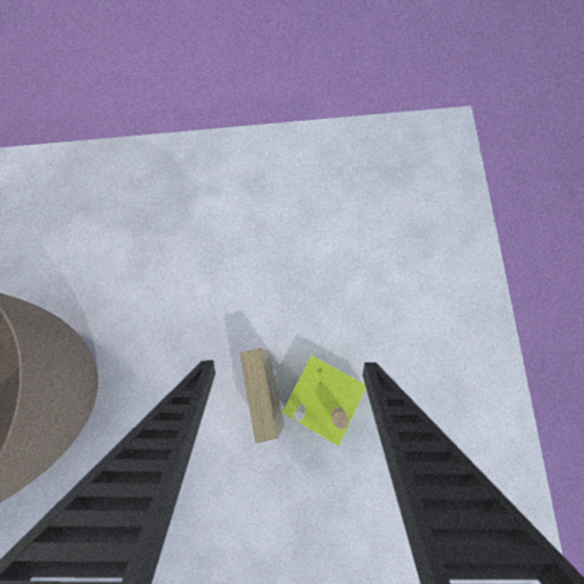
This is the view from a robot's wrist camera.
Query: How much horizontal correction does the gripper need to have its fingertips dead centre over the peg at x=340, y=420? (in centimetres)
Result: 6
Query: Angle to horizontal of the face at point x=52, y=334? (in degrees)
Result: 85
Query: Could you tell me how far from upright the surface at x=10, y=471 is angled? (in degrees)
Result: 1
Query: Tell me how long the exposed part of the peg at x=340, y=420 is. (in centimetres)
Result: 3
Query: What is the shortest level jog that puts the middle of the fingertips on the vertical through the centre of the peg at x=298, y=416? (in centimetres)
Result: 4
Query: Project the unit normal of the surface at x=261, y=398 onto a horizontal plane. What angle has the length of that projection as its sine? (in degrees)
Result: 0
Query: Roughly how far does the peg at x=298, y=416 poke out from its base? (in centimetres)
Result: 4
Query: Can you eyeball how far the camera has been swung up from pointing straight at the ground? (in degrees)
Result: 15
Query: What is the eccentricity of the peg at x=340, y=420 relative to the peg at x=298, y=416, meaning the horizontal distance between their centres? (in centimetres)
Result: 4
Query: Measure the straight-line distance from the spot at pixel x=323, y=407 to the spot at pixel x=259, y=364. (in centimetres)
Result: 8
